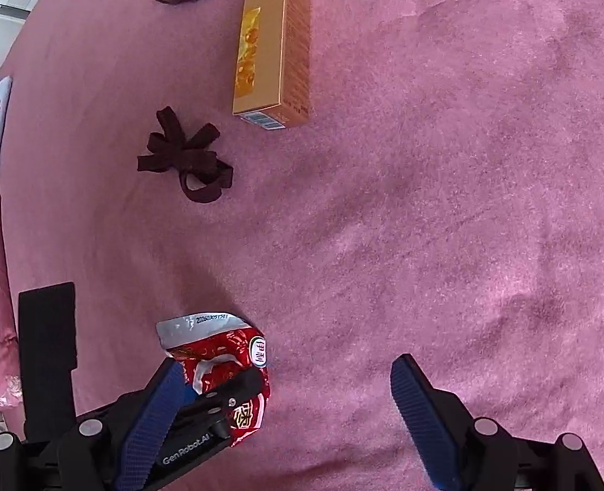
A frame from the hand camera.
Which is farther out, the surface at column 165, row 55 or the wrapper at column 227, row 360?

the surface at column 165, row 55

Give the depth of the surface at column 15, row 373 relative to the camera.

about 54.9 centimetres

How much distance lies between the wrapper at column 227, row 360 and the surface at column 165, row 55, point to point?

about 30.0 centimetres

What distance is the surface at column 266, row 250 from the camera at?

about 22.2 centimetres

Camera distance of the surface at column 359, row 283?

about 18.9 centimetres

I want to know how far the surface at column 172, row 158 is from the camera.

about 24.5 centimetres

